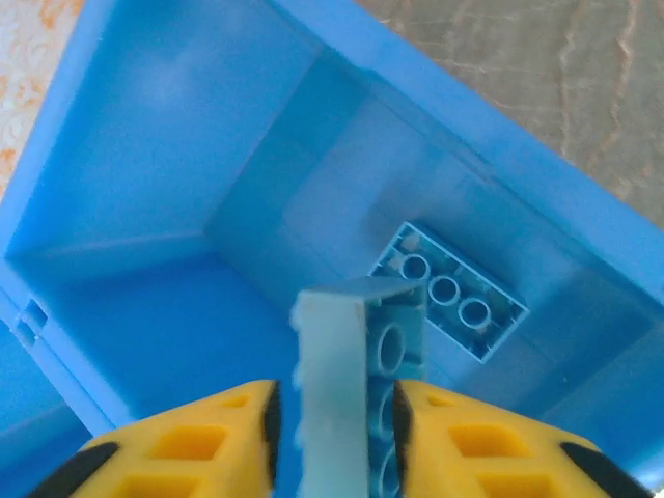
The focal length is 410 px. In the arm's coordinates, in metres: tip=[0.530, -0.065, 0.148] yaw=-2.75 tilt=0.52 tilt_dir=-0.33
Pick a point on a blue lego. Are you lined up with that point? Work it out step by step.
Blue lego: at (473, 310)
Where the gripper would land: (337, 398)
Error right in the picture ~ 0.021 m
Error up in the picture ~ -0.004 m
Picture right, in the arm's axes = (cos(yaw), sin(yaw)) = (cos(-2.75), sin(-2.75)) = (-0.924, -0.382)
Picture up, in the arm's axes = (-sin(yaw), cos(yaw)) = (0.382, -0.924)
Move = error right * picture right + error up * picture up = 0.021 * (-0.924, -0.382) + (-0.004) * (0.382, -0.924) = (-0.021, -0.004) m
Target = tip + move = (0.530, -0.065) + (-0.021, -0.004) = (0.509, -0.069) m
Distance to move = sqrt((-0.021)**2 + (-0.004)**2) = 0.021 m
Lined up (within 0.02 m)? 0.021 >= 0.02, so no
